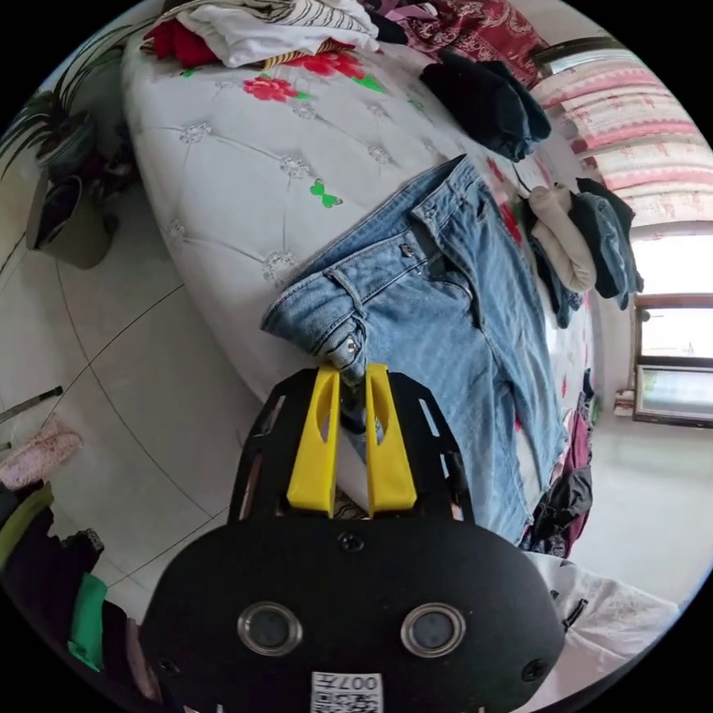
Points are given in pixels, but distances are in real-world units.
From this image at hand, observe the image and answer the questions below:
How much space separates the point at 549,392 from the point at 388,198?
57.8 cm

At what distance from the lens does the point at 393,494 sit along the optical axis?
0.205ft

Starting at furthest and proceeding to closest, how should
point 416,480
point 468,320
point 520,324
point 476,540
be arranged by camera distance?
point 520,324
point 468,320
point 416,480
point 476,540

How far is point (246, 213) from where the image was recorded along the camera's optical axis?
6.45 inches

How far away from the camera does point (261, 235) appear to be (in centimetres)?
17.1

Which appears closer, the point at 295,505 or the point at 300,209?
the point at 295,505

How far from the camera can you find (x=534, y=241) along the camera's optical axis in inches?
17.46

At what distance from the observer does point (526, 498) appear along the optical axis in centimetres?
48.1

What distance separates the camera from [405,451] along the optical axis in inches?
2.98

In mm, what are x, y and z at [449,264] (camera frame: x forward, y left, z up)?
(260, -115, 115)

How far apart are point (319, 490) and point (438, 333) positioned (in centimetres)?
22.2

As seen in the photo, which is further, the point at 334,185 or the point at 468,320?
the point at 468,320

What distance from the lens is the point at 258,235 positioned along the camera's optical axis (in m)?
0.170

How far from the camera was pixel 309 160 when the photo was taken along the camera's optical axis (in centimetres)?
19.1

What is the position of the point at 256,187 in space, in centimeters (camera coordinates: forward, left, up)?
(16.5, 9.0, 15.3)

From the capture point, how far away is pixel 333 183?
0.674ft

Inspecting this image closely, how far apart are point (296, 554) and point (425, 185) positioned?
0.375 meters

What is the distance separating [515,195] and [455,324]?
0.561 metres

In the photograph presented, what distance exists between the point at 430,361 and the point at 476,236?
0.214 m

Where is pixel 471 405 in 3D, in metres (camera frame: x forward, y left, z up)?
(0.278, -0.152, -0.063)

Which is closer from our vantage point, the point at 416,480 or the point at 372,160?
the point at 416,480

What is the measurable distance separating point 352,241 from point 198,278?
14.8 centimetres

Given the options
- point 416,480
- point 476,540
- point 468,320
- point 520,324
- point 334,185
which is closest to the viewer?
point 476,540
